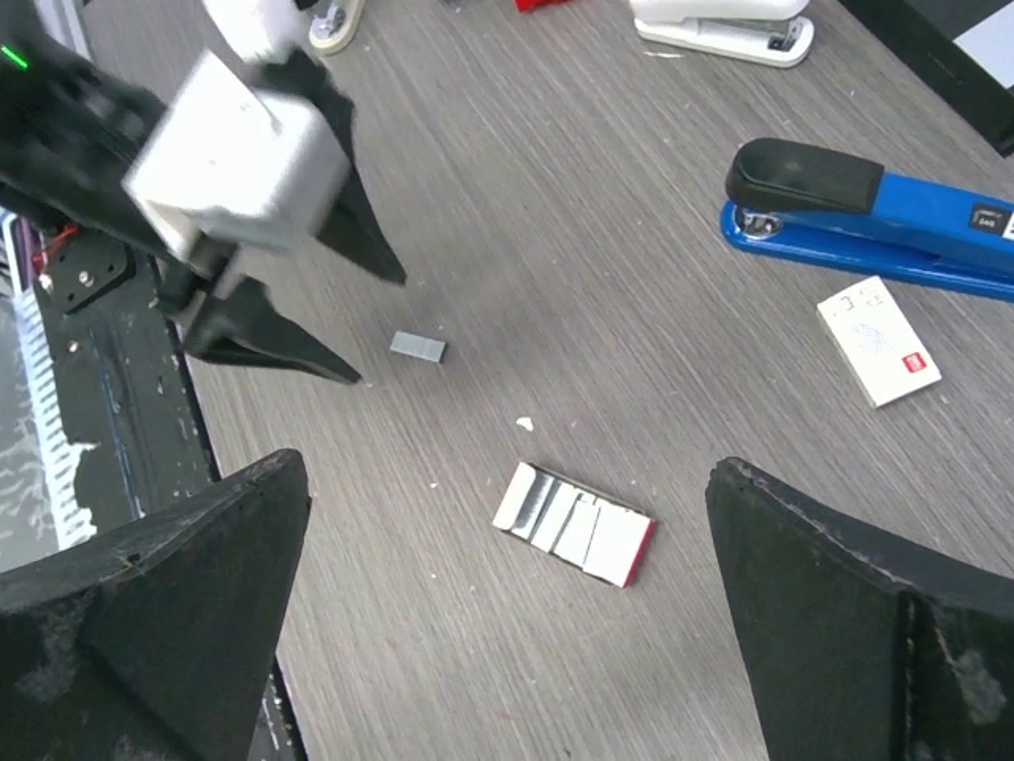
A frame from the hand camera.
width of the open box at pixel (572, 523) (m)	0.037
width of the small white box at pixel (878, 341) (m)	0.033
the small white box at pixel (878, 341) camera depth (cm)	31.5
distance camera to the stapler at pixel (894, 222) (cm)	29.9
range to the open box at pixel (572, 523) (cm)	34.3
